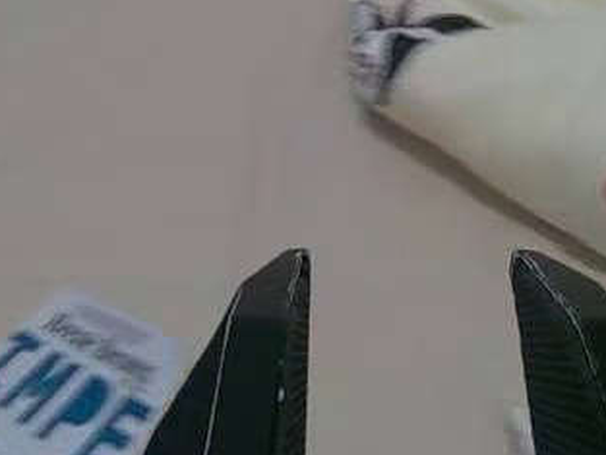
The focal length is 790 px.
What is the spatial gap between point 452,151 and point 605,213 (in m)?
0.11

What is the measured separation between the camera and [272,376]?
81mm

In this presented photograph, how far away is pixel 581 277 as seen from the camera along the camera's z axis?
0.10 metres

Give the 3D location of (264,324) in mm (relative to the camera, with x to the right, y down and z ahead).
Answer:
(-4, 11, 89)

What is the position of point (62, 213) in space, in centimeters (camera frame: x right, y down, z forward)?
(-16.2, -1.0, 54.0)

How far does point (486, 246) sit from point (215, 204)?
18.0 centimetres

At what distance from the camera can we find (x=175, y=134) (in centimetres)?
57.7

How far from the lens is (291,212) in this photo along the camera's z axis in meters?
0.51

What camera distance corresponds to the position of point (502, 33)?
45.7 cm

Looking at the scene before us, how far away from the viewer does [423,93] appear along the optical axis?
47.0cm

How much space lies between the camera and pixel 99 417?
0.40m

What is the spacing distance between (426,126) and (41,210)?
0.27 metres

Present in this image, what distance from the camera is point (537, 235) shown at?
469 mm

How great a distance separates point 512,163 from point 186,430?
0.39 metres

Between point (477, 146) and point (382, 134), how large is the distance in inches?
4.05

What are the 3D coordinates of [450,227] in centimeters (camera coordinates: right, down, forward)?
(9.1, -0.1, 48.2)

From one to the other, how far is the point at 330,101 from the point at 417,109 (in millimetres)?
112

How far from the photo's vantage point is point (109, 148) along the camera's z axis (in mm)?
579
